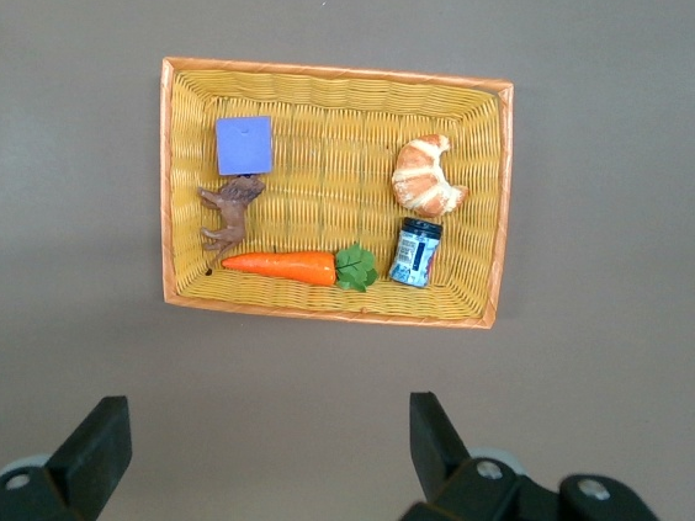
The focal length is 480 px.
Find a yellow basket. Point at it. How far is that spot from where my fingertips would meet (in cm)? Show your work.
Where the fingertips would meet: at (272, 400), depth ~ 16.4 cm
Yellow basket: at (181, 202), depth ~ 55.5 cm
Ahead = object depth - fingertip depth = 55.5 - 16.4 = 39.1 cm
Right of the fingertips ~ -13.1 cm
Down from the fingertips ~ -8.9 cm
Distance = sqrt(ahead**2 + right**2 + down**2) = sqrt(39.1**2 + (-13.1)**2 + (-8.9)**2) = 42.2 cm
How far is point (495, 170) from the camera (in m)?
0.542
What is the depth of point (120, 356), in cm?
61.5
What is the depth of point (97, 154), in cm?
59.2
